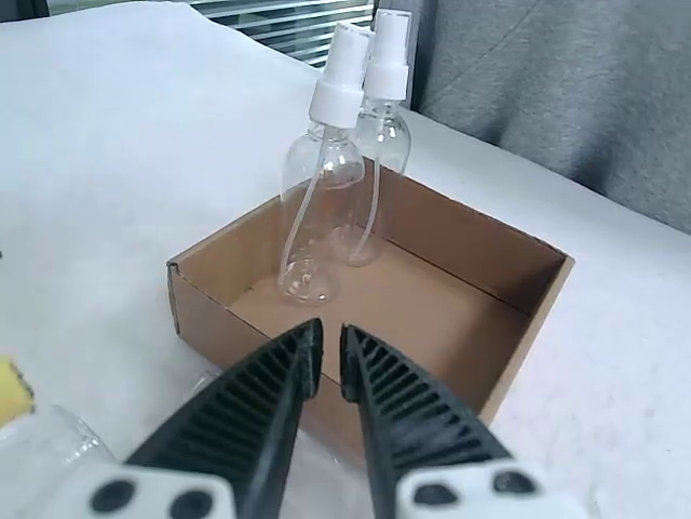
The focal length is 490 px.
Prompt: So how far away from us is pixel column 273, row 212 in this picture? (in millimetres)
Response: 282mm.

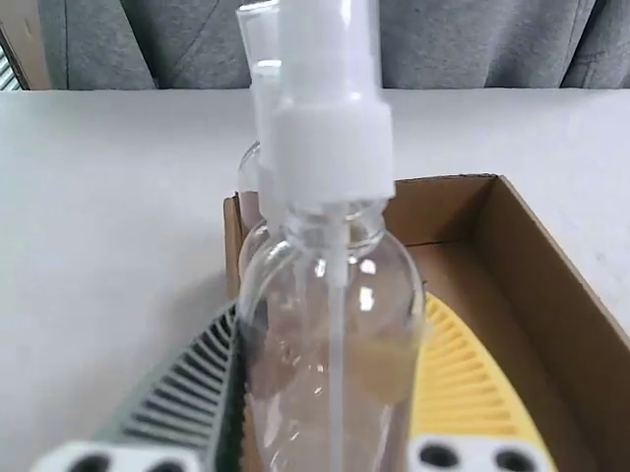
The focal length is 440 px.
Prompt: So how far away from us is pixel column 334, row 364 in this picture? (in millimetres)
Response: 102mm.

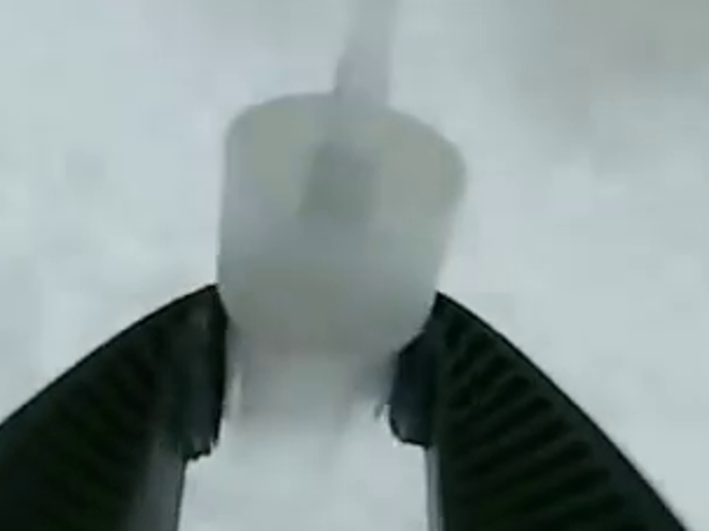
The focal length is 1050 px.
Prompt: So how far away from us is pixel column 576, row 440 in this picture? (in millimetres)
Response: 106mm.

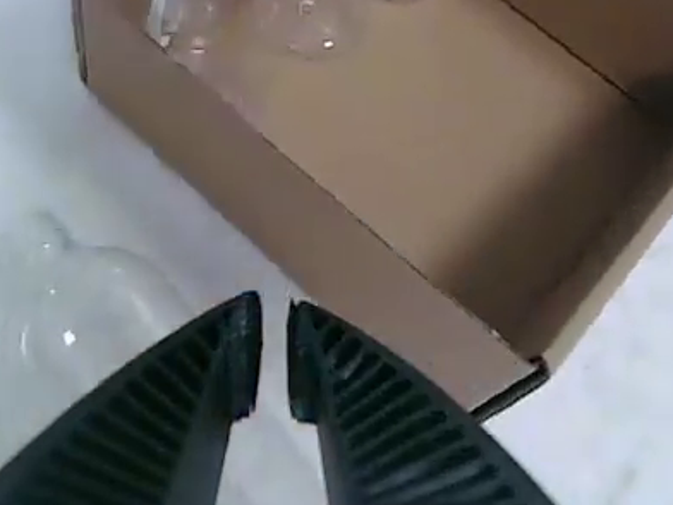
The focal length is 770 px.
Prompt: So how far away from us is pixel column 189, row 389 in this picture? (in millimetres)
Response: 111mm.

